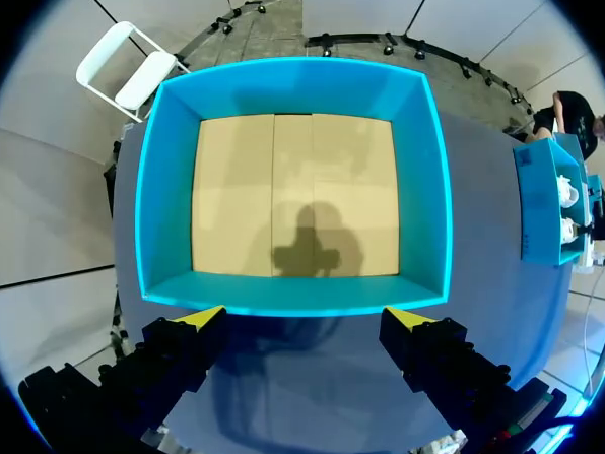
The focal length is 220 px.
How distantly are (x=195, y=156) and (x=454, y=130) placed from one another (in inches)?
20.69

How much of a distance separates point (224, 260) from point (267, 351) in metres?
0.184

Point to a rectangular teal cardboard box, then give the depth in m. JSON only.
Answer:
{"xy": [292, 92], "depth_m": 0.279}

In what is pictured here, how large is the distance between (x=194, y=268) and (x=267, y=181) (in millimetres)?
199

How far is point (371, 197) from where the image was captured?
33.9 centimetres

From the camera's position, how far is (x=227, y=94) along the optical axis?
10.75 inches

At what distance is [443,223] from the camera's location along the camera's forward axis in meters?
0.210

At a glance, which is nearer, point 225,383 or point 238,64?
point 238,64

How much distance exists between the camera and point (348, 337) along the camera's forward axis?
0.341 m

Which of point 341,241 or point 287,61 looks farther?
point 341,241

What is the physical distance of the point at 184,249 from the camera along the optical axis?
317 mm

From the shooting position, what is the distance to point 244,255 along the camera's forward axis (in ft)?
1.115

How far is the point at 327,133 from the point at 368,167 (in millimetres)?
90

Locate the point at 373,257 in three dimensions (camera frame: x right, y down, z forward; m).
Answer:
(0.116, 0.050, 0.338)

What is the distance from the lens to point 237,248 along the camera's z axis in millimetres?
340

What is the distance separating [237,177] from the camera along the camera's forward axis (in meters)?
0.340

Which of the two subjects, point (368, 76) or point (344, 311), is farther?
point (368, 76)

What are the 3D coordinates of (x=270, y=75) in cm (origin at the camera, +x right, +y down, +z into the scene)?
(-4.4, -20.4, 23.6)
